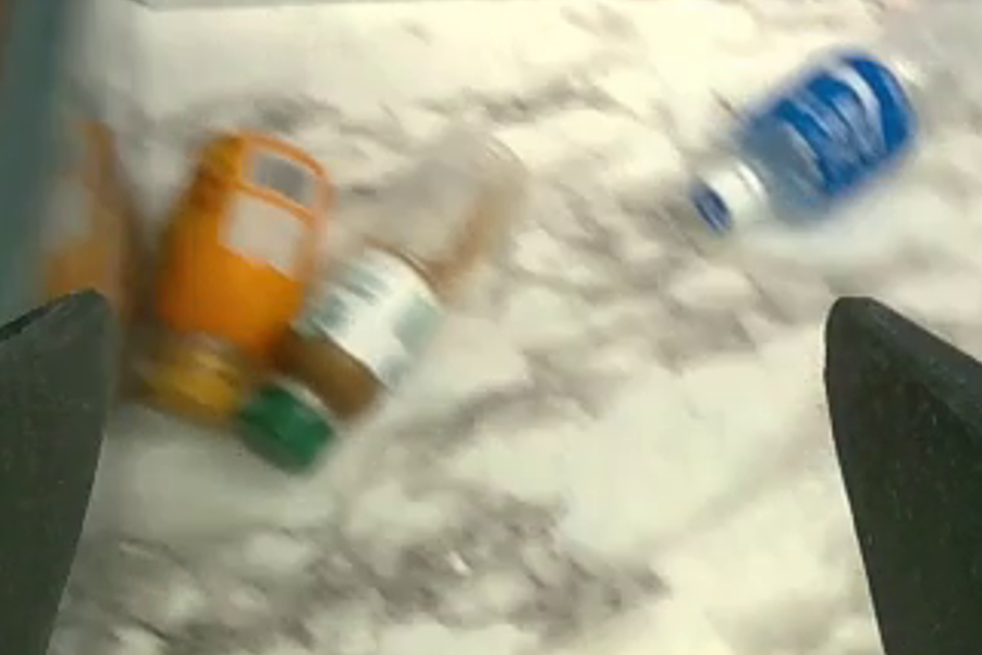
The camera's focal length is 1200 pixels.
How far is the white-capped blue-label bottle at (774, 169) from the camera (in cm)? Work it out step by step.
Real size ~ 12.3 cm
Endpoints: (702, 220), (900, 81)
Apparent size = sqrt((900 - 702)**2 + (220 - 81)**2) = 242 px
Distance = focal length * real size / apparent size = 1200 * 12.3 / 242 = 61.0 cm
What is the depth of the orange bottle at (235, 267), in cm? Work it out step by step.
Real size ~ 12.2 cm
Endpoints: (187, 414), (279, 138)
Apparent size = sqrt((279 - 187)**2 + (414 - 138)**2) = 291 px
Distance = focal length * real size / apparent size = 1200 * 12.2 / 291 = 50.3 cm
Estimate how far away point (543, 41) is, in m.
0.657
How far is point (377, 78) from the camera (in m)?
0.624
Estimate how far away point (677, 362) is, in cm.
56.9
